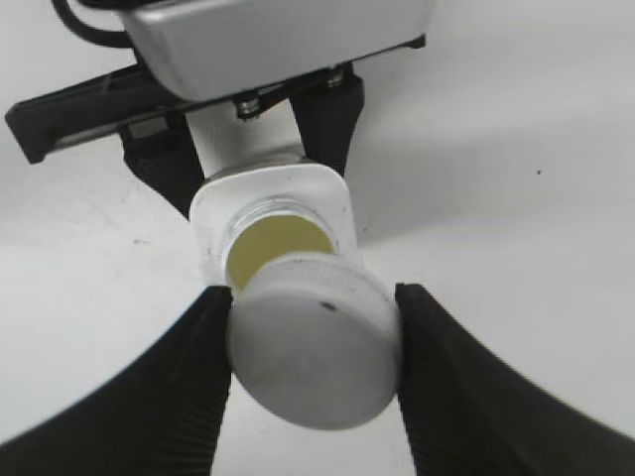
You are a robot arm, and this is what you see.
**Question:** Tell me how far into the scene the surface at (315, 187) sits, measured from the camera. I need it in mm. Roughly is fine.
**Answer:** 162 mm.

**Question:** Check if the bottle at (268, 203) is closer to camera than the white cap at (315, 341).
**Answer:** No.

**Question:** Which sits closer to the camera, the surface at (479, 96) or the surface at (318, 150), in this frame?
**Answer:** The surface at (318, 150).

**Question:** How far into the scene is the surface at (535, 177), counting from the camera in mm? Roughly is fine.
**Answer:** 261 mm.

